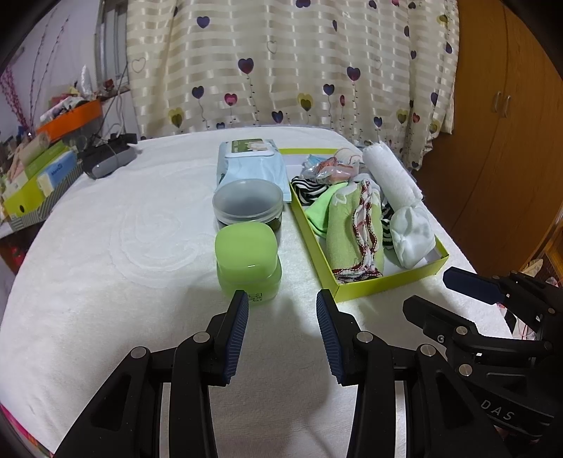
Question: How much further away from here is the spot at [441, 139] than the spot at [358, 280], in millimeters?
Answer: Around 559 mm.

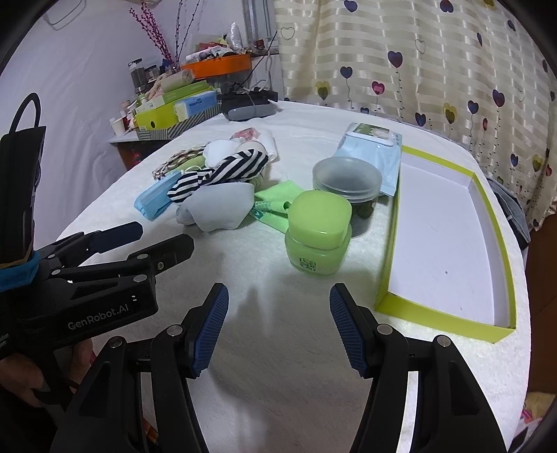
Question: How much further away from here is the spot at [296, 266] than the spot at [140, 302], in millimeters?
Answer: Around 116 mm.

